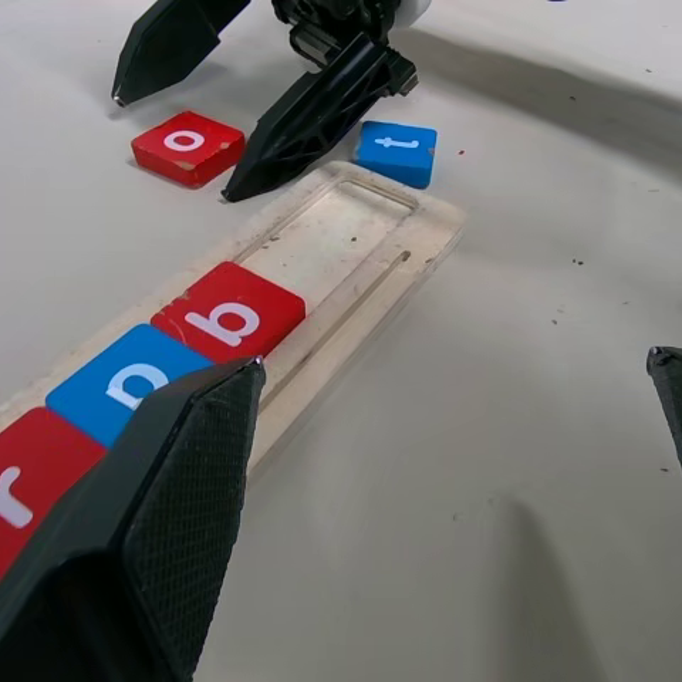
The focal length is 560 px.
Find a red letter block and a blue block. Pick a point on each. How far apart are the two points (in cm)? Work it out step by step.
Red letter block: pixel (192, 148), depth ≈ 20.6 cm
Blue block: pixel (98, 398), depth ≈ 12.9 cm
Gap across the image ≈ 8.5 cm
Depth gap = 20.6 - 12.9 = 7.7 cm
Straight-line distance = sqrt(gap across the image^2 + depth gap^2) = sqrt(8.5^2 + 7.7^2) = 11.5 cm
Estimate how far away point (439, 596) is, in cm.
11.7
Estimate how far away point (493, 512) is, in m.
0.131
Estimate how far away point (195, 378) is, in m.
0.089
